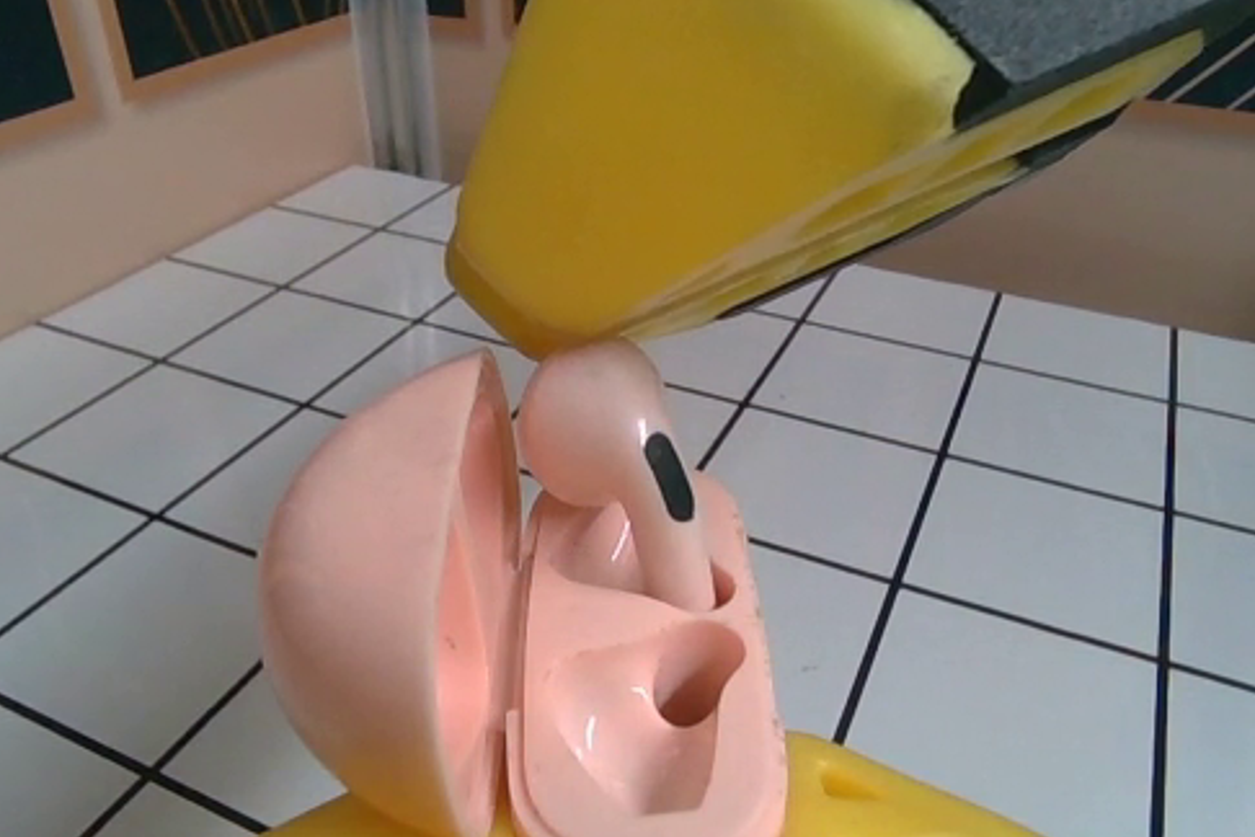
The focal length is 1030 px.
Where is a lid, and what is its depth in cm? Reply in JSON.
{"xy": [386, 587], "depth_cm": 6.5}
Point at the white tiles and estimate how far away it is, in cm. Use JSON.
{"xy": [1238, 654], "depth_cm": 38.1}
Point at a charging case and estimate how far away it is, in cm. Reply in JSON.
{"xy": [646, 796], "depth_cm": 7.4}
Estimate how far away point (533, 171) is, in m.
0.079
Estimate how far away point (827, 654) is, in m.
0.380
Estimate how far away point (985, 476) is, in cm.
47.3
